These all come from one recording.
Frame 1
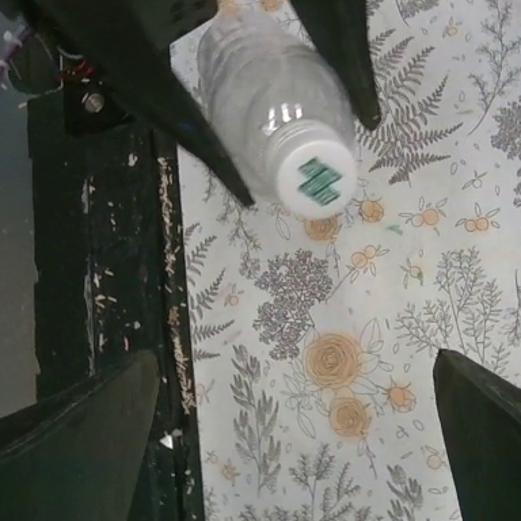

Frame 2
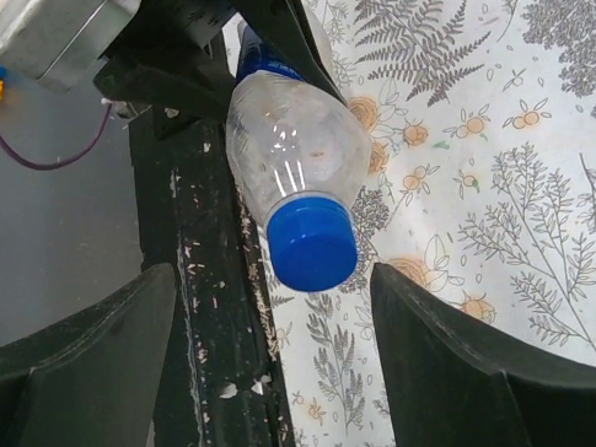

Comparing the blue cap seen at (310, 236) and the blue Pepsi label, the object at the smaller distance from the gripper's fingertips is the blue cap.
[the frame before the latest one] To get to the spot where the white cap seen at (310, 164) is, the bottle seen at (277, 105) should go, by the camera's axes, 1 cm to the right, 3 cm down and 2 cm back.
